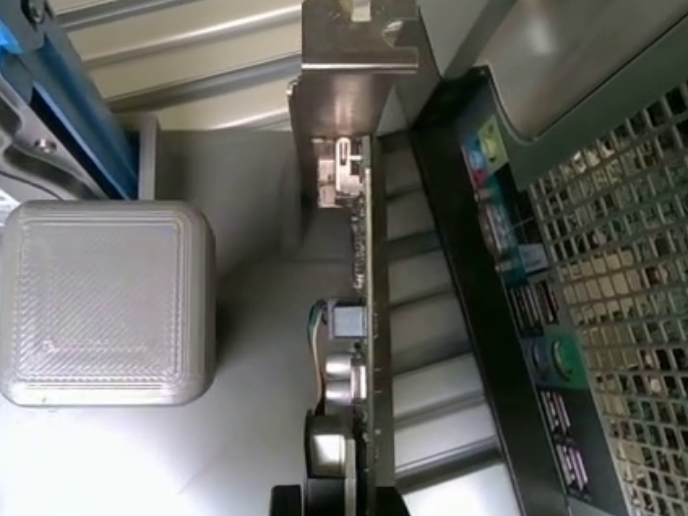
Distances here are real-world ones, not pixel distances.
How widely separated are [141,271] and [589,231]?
120mm

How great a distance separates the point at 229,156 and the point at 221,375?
0.258ft

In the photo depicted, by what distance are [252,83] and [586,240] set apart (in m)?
0.137

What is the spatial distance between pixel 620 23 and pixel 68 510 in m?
0.208

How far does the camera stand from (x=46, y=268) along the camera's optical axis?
79mm

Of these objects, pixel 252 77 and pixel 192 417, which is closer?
pixel 192 417

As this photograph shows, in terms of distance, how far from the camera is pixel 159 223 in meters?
0.080

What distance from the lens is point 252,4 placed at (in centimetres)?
24.6

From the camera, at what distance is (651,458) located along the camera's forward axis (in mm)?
160

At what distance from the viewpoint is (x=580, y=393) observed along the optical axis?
0.188 m

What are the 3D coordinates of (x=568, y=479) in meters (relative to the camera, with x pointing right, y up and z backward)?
(0.071, -0.071, -0.208)

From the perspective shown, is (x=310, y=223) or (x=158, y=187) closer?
(x=158, y=187)

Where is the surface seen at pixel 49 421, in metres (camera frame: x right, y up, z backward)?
(-0.099, -0.055, -0.206)

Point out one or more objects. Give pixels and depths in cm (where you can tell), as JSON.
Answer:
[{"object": "blue bracket", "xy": [13, 5], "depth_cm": 9.2}, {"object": "gpu", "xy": [367, 361]}, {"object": "grey ribbed block", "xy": [104, 301], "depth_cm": 7.8}, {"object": "grey tray", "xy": [195, 458], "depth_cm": 21.2}]

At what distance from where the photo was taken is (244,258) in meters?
0.224

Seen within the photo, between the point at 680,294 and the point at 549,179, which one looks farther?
the point at 549,179

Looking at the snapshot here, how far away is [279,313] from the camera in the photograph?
0.730 ft

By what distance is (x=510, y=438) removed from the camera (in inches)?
8.49
